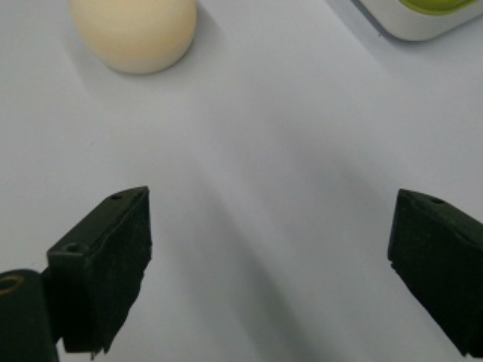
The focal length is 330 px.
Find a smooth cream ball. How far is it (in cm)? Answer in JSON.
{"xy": [138, 32], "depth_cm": 16.0}
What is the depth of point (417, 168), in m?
0.172
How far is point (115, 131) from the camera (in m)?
0.178
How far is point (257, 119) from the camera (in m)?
0.181
